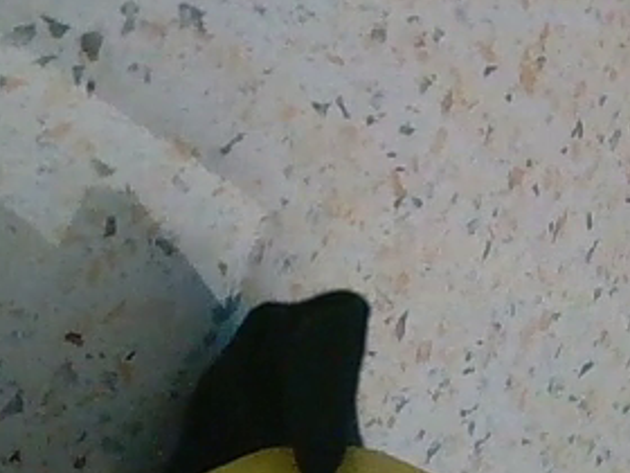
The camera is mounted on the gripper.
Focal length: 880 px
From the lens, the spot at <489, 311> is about 14.6 centimeters away.
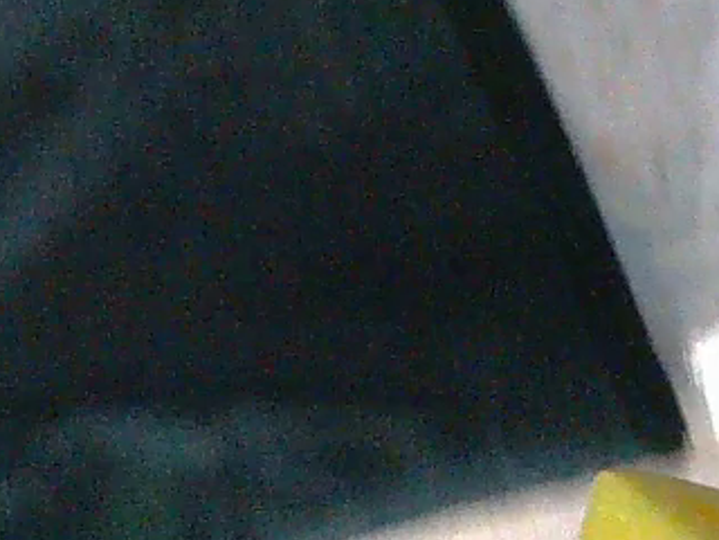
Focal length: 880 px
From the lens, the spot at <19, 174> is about 16.3 centimeters away.
